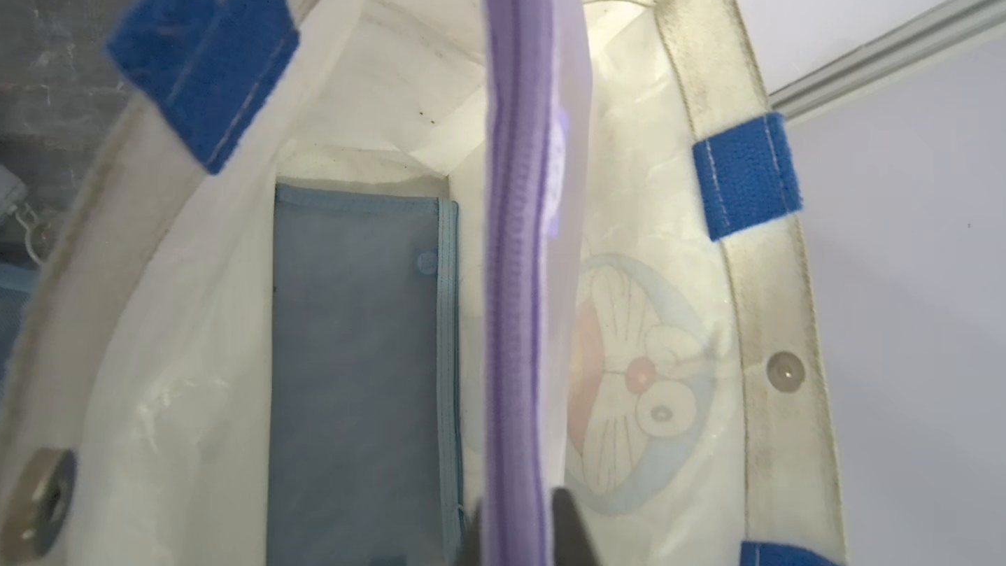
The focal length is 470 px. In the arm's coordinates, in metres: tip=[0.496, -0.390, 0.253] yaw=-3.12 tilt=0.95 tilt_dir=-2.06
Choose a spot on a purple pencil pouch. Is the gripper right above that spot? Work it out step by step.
Purple pencil pouch: pixel (515, 203)
Where the gripper would land: (296, 457)
Offset right in the image ≈ -0.029 m (as if seen from straight overhead; perspective puts the point's pixel right of the landing spot)
Offset up in the image ≈ 0.043 m
Image right, in the arm's axes = (cos(yaw), sin(yaw)) = (cos(-3.12), sin(-3.12)) = (-1.000, -0.022)
Image up, in the arm's axes = (-sin(yaw), cos(yaw)) = (0.022, -1.000)
Move = offset right × image right + offset up × image up = -0.029 × (-1.000, -0.022) + 0.043 × (0.022, -1.000) = (0.030, -0.042) m
New position = tip + move = (0.496, -0.390) + (0.030, -0.042) = (0.526, -0.432) m
Length of the move = √(0.030² + (-0.042)²) = 0.052 m
Lined up (within 0.02 m)? 0.052 ≥ 0.02, so no
